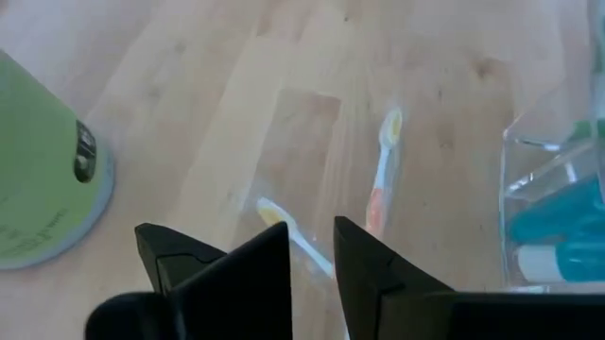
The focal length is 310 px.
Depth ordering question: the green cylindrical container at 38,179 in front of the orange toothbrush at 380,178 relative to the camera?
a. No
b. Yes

b

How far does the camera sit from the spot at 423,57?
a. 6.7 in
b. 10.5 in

b

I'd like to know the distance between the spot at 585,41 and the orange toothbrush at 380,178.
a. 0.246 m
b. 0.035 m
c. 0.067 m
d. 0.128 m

a

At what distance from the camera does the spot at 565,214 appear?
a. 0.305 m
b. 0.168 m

b

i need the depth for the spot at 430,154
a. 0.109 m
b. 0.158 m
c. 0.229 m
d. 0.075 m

c

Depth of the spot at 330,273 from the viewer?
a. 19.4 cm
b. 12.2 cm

a

